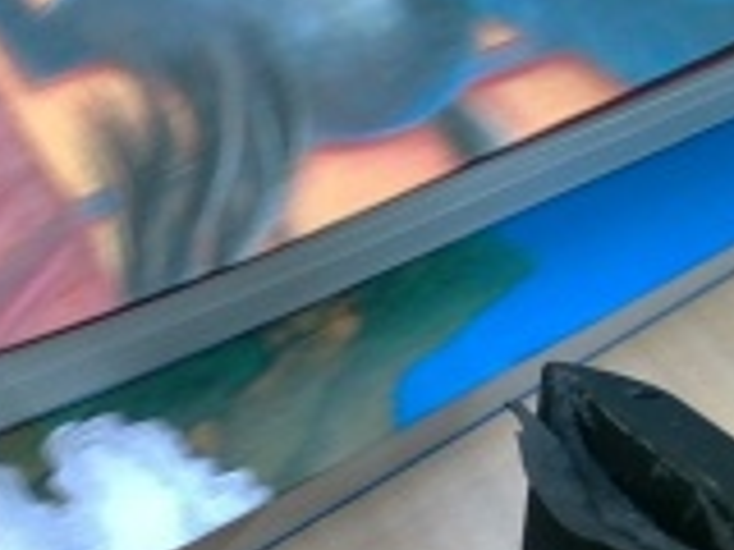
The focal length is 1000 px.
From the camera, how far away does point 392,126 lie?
132mm

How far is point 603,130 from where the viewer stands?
0.477ft

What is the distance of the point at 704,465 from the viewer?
0.271ft

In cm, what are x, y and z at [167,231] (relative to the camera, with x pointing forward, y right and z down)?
(11.7, -2.4, -0.5)

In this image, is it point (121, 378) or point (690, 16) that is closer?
point (121, 378)

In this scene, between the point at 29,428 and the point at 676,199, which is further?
the point at 676,199

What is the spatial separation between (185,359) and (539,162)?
54mm

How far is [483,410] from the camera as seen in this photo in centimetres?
16.1

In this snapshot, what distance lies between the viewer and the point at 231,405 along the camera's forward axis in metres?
0.127

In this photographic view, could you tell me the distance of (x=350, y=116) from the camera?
0.132m

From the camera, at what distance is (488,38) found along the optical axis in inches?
5.64

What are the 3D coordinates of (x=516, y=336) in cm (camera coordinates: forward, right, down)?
(14.1, 1.9, 0.9)

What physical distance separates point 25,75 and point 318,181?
0.131ft

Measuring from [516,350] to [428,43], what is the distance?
1.69 inches

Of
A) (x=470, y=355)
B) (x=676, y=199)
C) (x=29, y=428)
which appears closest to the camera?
(x=29, y=428)

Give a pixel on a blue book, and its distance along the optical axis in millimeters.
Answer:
[672, 226], 157 millimeters

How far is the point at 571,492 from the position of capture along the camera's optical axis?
9.1 centimetres

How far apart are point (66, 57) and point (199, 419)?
0.164ft
